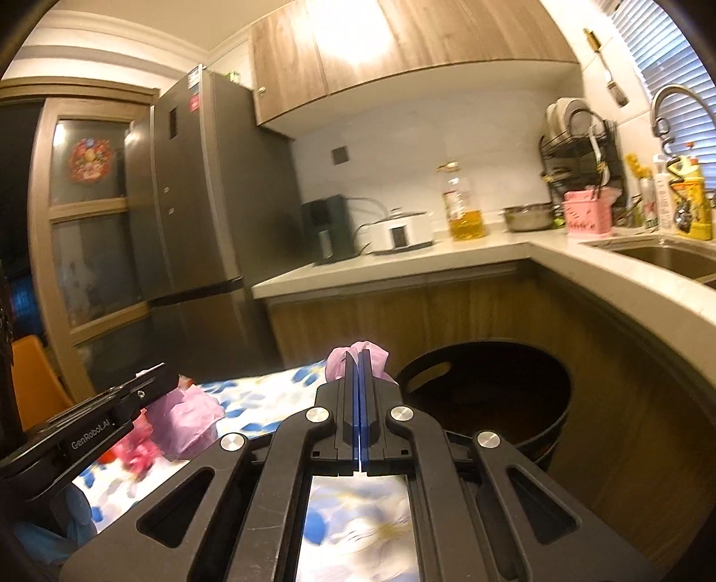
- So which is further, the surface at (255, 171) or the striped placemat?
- I can't find the striped placemat in this picture.
- From this vantage point, how far off is the surface at (166, 307), in millimeters?
- approximately 1063 mm
- Can you see a black bin?
- yes
- The surface at (571, 402) is how far from the camera, in millimeters?
- approximately 191 mm
